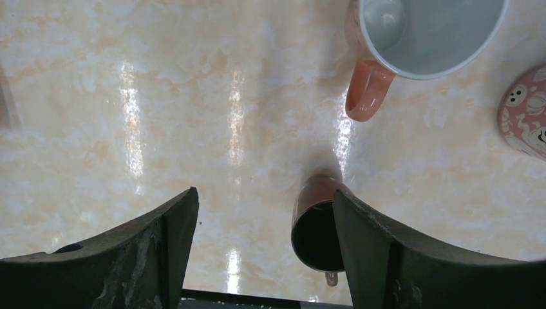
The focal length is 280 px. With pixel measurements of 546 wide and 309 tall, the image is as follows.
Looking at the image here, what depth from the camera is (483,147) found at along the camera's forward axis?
27.9cm

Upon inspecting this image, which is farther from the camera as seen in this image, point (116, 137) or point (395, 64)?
point (116, 137)

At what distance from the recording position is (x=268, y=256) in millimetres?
331

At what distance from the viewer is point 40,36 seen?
0.863ft

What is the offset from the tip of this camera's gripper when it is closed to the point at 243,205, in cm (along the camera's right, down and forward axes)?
(-2.9, 3.4, 16.2)

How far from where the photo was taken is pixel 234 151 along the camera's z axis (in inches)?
11.49

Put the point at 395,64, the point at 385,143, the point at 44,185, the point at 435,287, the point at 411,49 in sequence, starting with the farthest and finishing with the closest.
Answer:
the point at 44,185 > the point at 385,143 > the point at 411,49 > the point at 395,64 > the point at 435,287

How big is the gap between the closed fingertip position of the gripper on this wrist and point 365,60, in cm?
12.8

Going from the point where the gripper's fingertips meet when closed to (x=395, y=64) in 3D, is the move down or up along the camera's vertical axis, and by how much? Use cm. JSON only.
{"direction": "up", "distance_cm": 7.7}

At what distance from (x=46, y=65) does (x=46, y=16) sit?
0.045m

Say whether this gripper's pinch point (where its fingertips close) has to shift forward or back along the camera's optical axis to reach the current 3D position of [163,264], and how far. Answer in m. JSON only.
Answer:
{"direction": "back", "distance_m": 0.049}

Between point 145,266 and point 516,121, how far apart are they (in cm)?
30.7

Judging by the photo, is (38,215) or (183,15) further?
(38,215)

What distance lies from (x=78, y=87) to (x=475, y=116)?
396 mm

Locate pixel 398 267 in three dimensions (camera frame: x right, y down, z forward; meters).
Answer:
(0.034, 0.030, 0.074)

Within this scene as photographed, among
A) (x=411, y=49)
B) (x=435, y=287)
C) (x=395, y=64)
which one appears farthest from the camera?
(x=411, y=49)

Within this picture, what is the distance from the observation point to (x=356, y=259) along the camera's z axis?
11.0 centimetres

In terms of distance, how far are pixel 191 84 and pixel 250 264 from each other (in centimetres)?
21.8

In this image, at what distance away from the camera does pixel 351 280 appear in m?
0.116

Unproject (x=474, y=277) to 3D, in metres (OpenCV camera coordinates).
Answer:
(0.034, 0.021, 0.047)

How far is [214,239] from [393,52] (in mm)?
270

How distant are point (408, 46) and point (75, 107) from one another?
323 millimetres

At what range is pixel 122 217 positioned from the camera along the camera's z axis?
322 millimetres

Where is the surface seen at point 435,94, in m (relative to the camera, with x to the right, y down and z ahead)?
(0.156, -0.060, 0.265)

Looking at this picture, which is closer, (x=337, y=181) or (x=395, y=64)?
(x=395, y=64)

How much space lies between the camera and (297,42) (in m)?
0.256

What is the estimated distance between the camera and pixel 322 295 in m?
0.346
